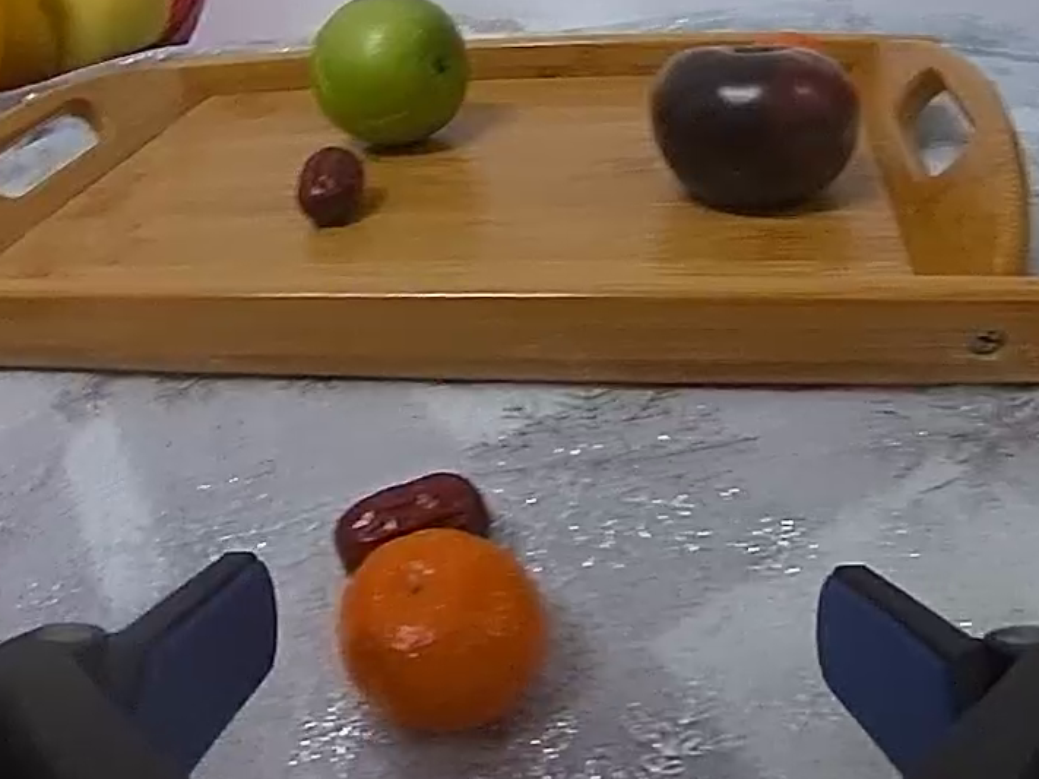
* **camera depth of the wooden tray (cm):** 32.3
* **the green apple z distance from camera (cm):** 38.1
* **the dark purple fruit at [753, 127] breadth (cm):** 6.1
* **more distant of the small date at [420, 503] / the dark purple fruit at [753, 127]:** dark purple fruit
